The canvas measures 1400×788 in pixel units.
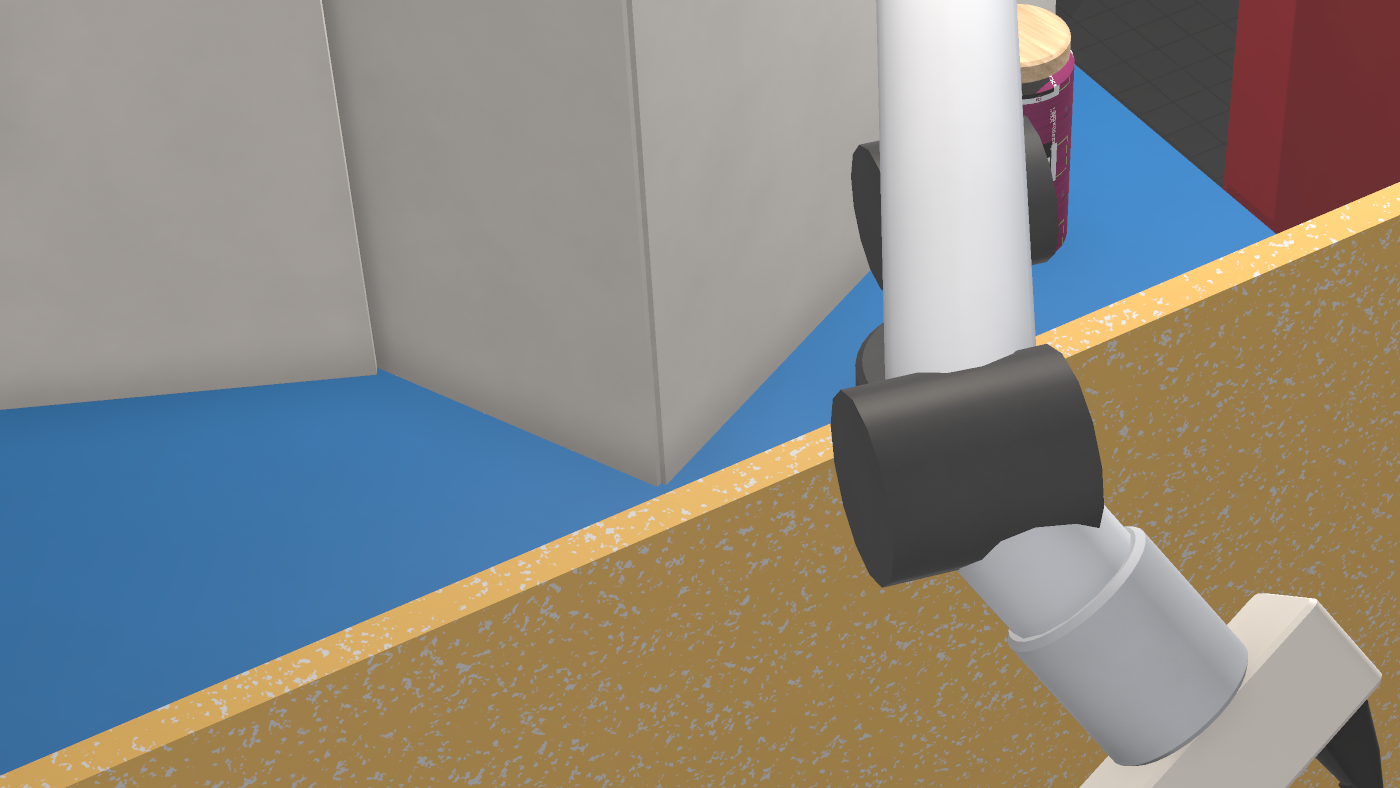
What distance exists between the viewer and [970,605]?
1.462 m

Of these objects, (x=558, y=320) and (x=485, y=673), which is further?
(x=558, y=320)

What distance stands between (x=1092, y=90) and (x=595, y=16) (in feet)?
1.838

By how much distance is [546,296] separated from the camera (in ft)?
5.555

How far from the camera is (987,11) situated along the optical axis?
137.9cm

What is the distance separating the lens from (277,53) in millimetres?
1661

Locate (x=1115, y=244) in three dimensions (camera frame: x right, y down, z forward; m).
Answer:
(0.256, -0.092, 1.883)

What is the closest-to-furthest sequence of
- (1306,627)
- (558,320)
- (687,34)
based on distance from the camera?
1. (1306,627)
2. (687,34)
3. (558,320)

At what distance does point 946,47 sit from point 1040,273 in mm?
519

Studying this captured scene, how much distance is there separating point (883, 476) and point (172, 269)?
25.63 inches

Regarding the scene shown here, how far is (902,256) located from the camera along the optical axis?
1314 millimetres

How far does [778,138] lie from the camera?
5.605ft

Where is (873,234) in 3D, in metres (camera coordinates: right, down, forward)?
(0.095, -0.088, 1.681)

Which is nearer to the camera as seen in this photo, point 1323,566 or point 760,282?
point 1323,566

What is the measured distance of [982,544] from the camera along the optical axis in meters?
1.253

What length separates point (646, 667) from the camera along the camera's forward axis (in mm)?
1365

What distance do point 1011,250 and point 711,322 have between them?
0.426 meters

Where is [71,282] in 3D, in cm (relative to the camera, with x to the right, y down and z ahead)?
(-36.0, -6.4, 175.1)

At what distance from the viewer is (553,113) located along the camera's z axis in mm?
1599

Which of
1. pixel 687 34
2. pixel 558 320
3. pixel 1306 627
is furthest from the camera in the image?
pixel 558 320

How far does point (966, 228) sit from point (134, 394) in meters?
0.678

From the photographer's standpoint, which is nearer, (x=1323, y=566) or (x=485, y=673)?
(x=485, y=673)

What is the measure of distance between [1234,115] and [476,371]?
0.947m
